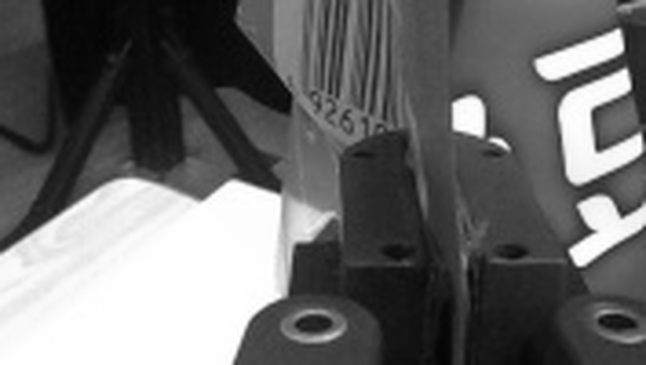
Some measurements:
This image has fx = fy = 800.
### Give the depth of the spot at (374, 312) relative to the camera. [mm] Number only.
82

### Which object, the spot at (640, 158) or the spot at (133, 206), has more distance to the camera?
spot at (133, 206)

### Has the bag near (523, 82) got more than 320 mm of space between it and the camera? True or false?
false

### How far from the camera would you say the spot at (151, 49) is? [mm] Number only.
1469

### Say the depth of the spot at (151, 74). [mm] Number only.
1494

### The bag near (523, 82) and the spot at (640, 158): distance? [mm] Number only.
31

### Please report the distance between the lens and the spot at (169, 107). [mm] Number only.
1565

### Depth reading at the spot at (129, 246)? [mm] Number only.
535

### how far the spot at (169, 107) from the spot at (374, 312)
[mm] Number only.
1523

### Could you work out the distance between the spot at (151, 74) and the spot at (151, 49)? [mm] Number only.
51

